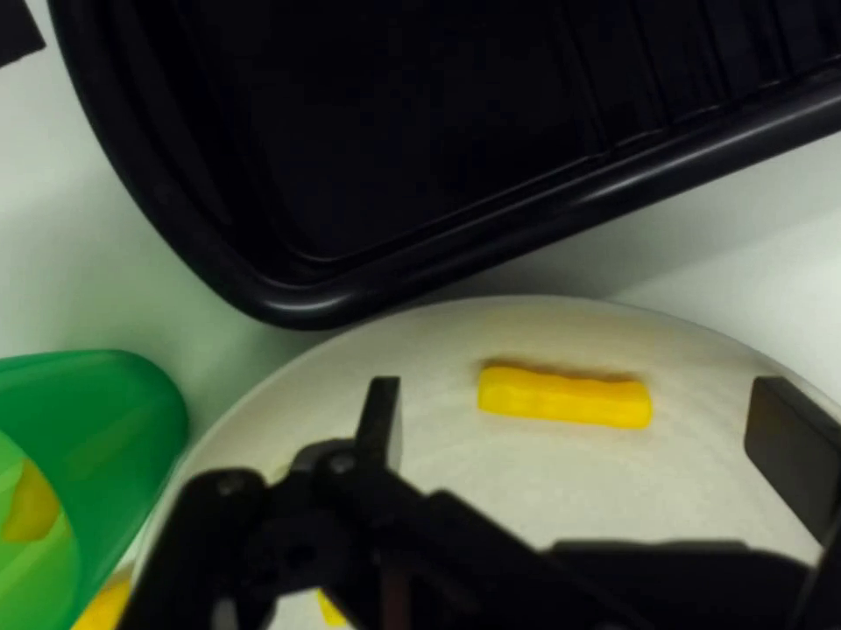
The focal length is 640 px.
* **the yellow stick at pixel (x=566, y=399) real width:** 1.4 cm
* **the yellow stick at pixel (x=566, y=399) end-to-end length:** 5.3 cm
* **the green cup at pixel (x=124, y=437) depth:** 17.9 cm
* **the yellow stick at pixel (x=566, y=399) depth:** 19.8 cm
